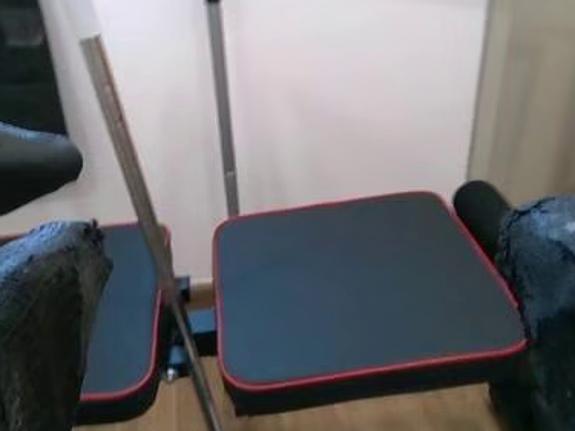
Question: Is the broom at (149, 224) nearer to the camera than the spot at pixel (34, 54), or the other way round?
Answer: I'd say the broom at (149, 224).

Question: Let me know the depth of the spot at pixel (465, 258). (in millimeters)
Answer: The depth is 716 millimeters.

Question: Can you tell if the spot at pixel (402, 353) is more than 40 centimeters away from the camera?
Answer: Yes

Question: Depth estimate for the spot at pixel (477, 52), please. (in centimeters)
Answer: I'd estimate 109.3 centimeters.

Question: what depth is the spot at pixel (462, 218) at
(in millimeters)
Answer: Around 798 millimeters.

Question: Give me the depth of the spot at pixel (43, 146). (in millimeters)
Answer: Roughly 167 millimeters.

